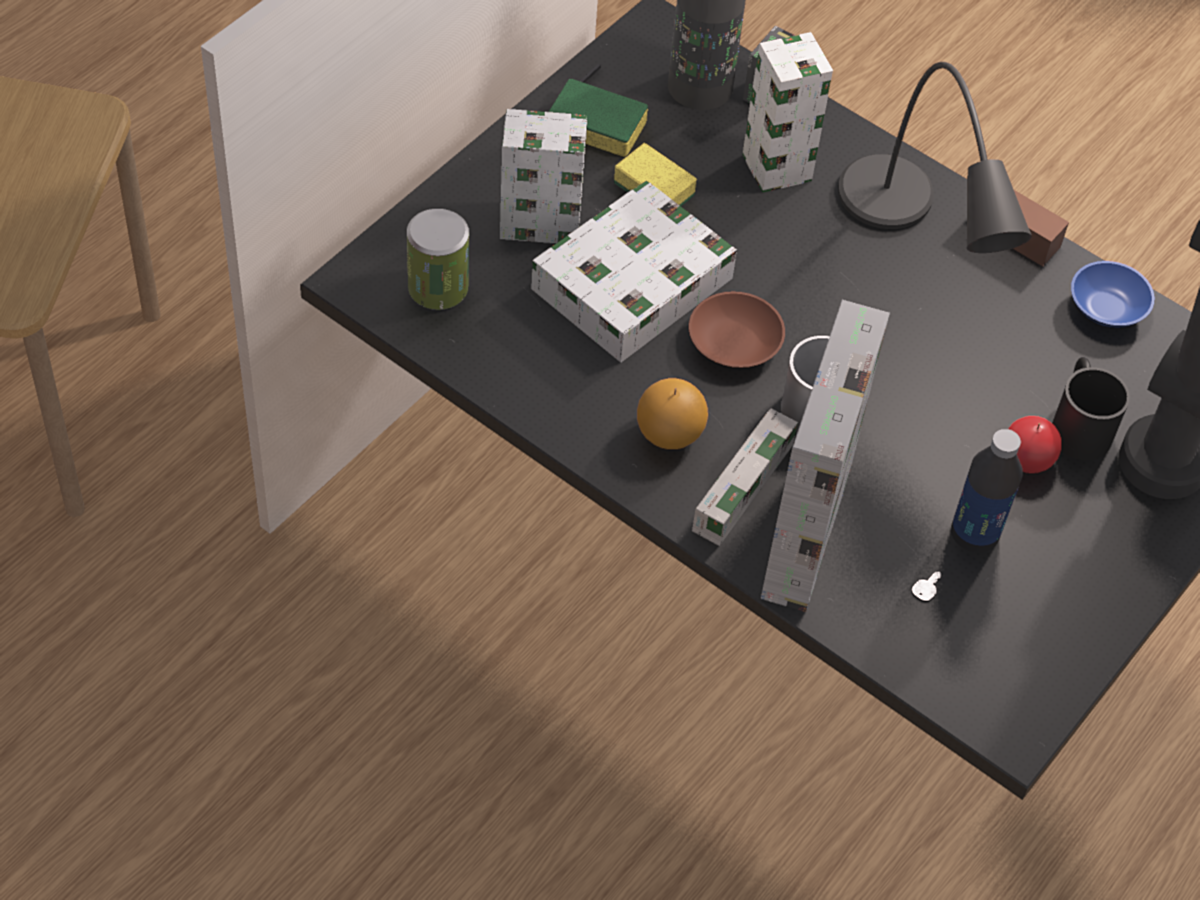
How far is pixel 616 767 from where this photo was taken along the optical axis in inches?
122.42

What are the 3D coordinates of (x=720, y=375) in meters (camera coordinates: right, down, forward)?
(0.146, -0.090, 2.709)

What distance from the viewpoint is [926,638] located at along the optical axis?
2505 mm

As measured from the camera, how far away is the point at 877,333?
7.815 ft

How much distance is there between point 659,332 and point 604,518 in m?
0.67

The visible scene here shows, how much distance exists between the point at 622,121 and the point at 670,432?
518mm

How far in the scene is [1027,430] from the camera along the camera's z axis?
2609mm

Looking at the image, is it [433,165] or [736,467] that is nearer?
[736,467]

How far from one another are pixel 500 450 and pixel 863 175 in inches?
31.64

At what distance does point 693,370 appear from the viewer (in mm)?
2711

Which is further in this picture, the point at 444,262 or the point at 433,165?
the point at 433,165

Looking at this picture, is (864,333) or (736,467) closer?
(864,333)

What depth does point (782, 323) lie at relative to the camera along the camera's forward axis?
2729mm

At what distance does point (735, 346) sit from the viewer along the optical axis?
107.53 inches

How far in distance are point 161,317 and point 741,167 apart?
1086 mm

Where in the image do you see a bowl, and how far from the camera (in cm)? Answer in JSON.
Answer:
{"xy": [1112, 294], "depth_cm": 281.3}

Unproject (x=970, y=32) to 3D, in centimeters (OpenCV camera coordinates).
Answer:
(66.5, -75.0, 401.3)

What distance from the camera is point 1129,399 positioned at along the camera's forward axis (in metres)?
2.62

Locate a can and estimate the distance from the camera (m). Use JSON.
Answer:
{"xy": [437, 259], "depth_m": 2.663}
